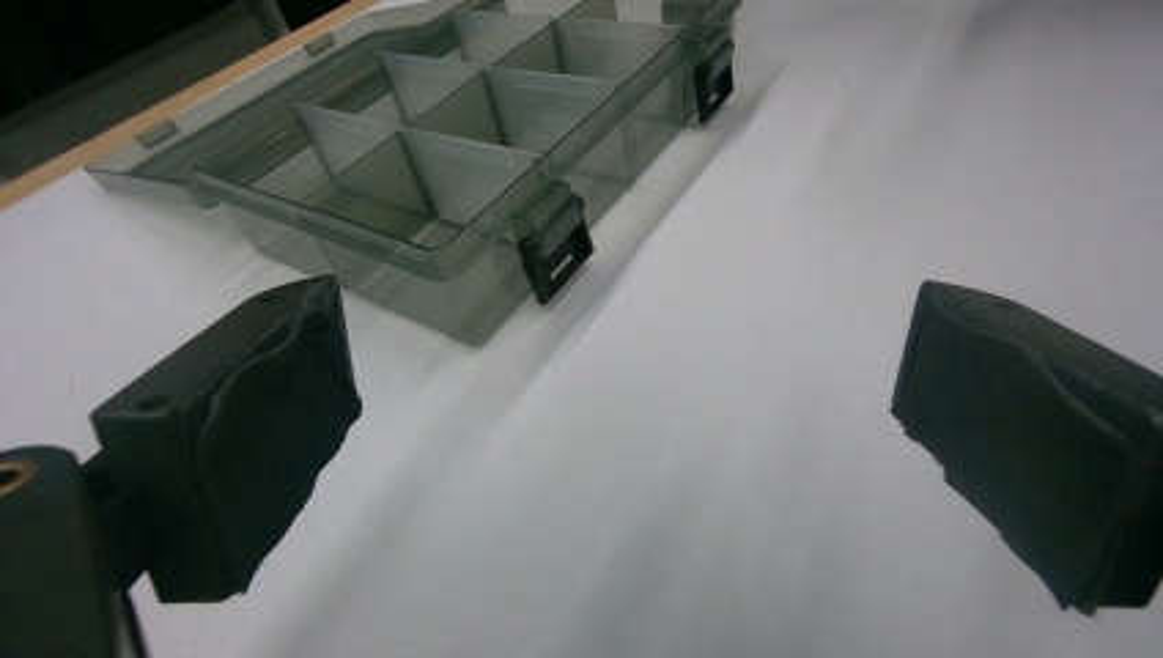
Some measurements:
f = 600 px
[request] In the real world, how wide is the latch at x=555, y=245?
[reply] The latch at x=555, y=245 is approximately 1.1 inches in width.
